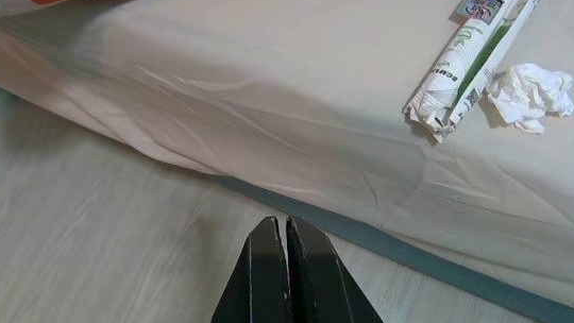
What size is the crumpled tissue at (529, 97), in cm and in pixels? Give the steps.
Real size ≈ 4.4 cm
Opposite edges: (529, 63), (529, 132)
Apparent size = 132 − 63 = 69 px
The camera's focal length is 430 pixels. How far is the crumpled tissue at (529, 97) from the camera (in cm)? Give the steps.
Depth = focal length × real size ÷ apparent size = 430 × 4.4 ÷ 69 = 27.4 cm
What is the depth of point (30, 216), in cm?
74.2
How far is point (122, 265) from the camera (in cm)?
69.8
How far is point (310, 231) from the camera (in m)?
0.093
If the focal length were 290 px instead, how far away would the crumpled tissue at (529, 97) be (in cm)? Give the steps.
Depth = focal length × real size ÷ apparent size = 290 × 4.4 ÷ 69 = 18.5 cm
